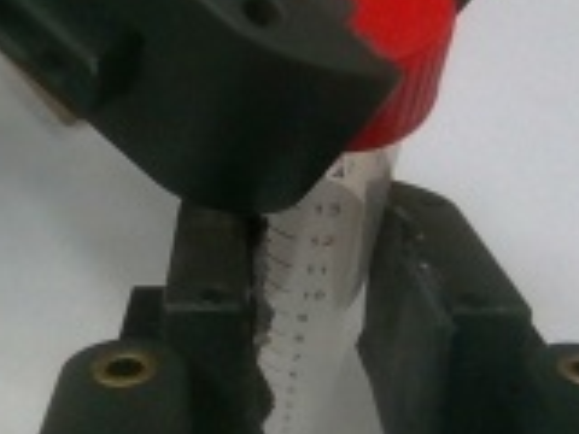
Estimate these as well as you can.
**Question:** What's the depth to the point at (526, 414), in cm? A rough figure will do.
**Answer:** The depth is 7 cm.

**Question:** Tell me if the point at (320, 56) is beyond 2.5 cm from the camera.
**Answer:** Yes

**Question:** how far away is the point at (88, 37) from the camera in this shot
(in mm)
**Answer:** Maybe 64 mm.

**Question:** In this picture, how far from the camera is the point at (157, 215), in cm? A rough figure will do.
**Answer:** Estimated at 26 cm.

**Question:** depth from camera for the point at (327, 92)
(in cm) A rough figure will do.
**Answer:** The point at (327, 92) sits about 6 cm away.

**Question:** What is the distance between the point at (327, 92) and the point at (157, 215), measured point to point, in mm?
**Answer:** Roughly 199 mm.

